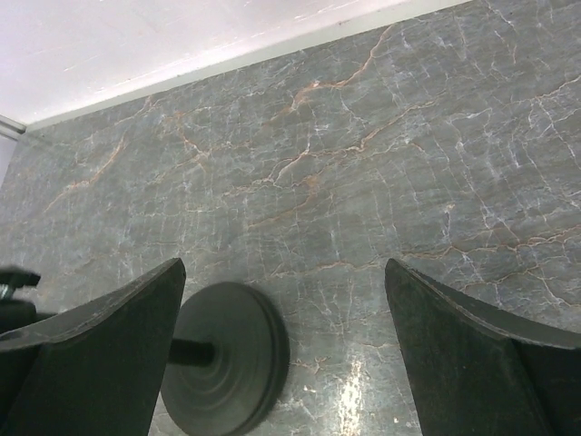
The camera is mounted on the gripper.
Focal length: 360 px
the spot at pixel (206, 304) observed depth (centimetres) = 28.6
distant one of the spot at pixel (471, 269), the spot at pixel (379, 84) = spot at pixel (379, 84)
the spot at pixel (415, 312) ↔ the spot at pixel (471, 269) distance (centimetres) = 11.5
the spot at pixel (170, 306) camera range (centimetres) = 13.3
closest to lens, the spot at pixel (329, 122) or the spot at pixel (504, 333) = spot at pixel (504, 333)
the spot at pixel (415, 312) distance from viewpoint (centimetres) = 11.5
